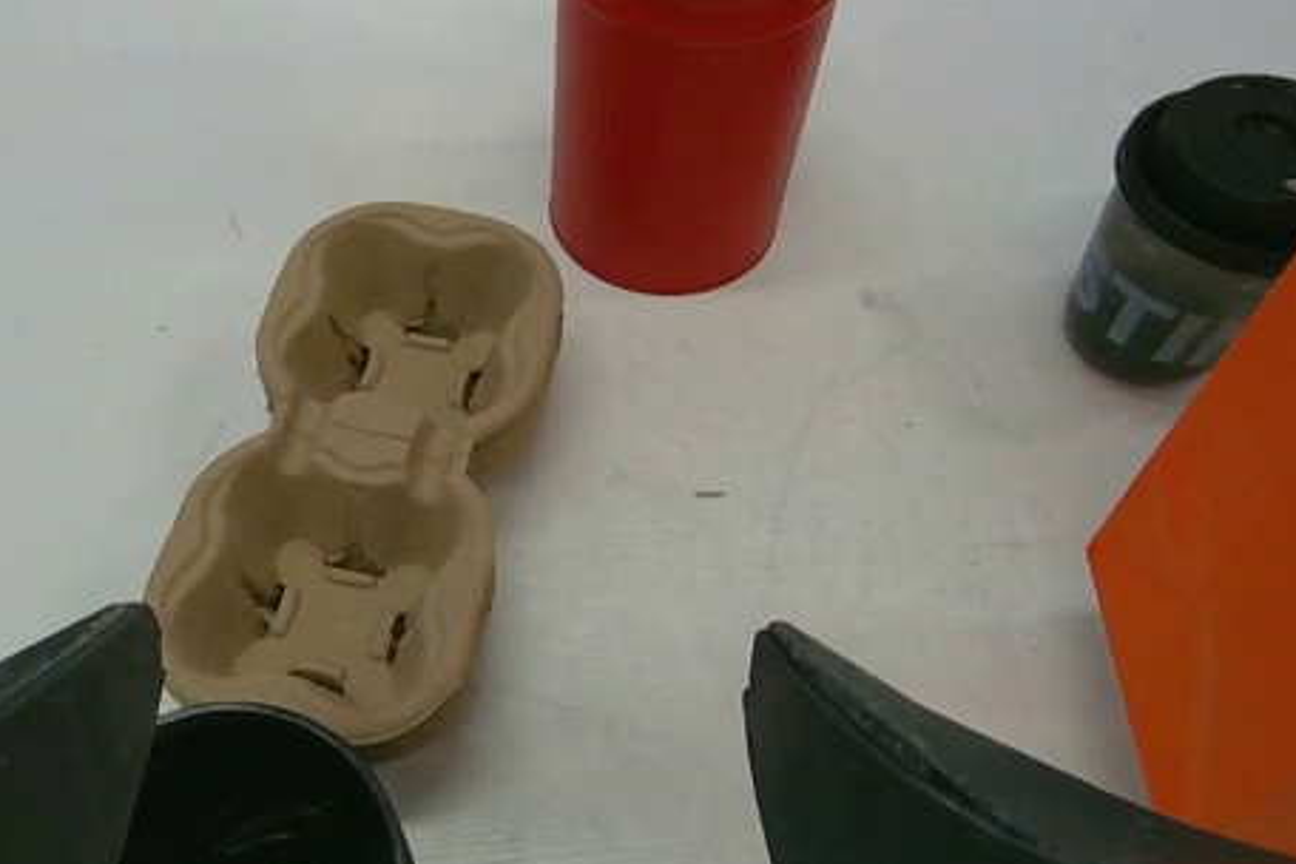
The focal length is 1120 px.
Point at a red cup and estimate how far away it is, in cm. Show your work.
Position in the image: (683, 78)
Opposite edges: (557, 26), (810, 82)
Span in the image = √((810 − 557)² + (82 − 26)²) = 259 px
Physical span ≈ 9.7 cm
Distance from the camera = focal length × physical span / span in the image = 1120 × 9.7 / 259 = 41.9 cm
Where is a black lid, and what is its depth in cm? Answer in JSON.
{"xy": [1234, 163], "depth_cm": 38.0}
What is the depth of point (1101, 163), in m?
0.529
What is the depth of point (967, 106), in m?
0.552
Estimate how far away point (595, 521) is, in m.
0.436
